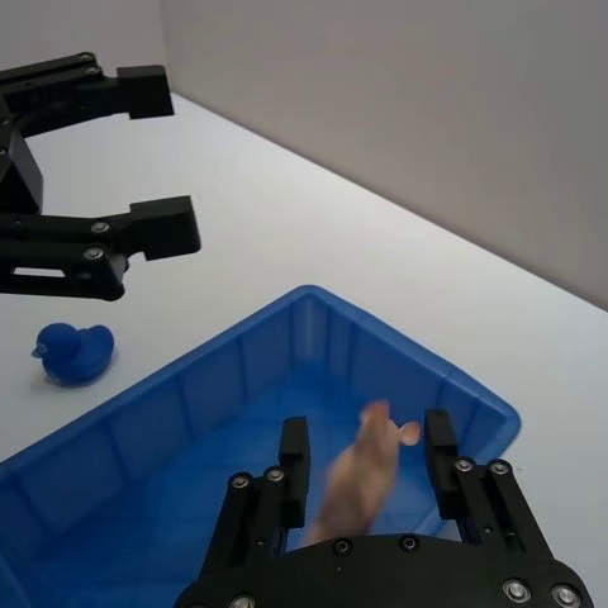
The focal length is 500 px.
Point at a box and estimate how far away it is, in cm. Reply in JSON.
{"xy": [316, 300], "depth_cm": 35.6}
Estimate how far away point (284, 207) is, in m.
0.580
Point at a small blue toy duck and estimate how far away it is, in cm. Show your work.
Pixel: (75, 352)
Edges: (72, 387), (74, 327)
Span in pixels = √((74 − 72)² + (387 − 327)²) = 60 px
Physical span ≈ 4.6 cm
Depth = focal length × physical span ÷ span in pixels = 500 × 4.6 ÷ 60 = 38.3 cm
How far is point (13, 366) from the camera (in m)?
0.385
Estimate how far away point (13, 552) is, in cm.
24.9
